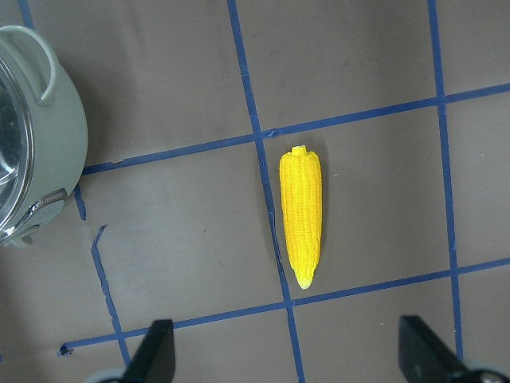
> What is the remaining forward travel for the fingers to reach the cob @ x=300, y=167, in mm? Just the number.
288
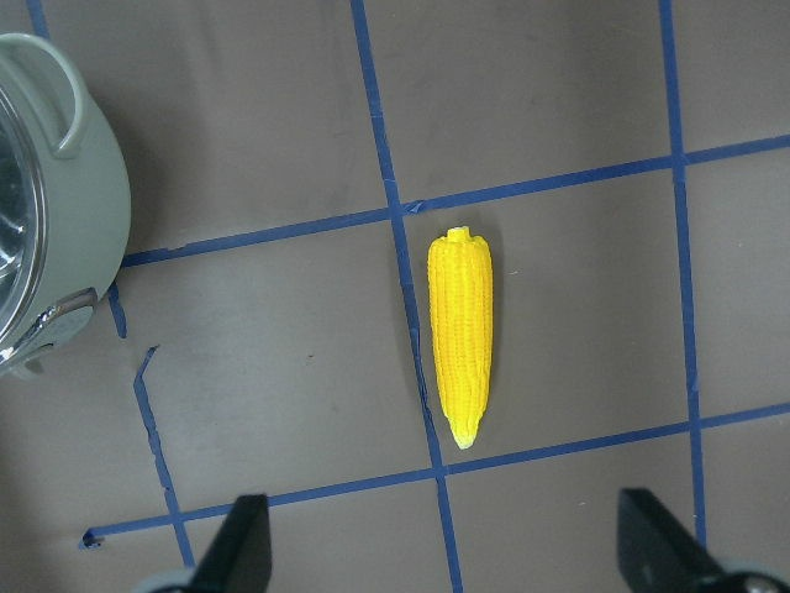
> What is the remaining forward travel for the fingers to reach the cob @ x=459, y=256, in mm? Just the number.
290
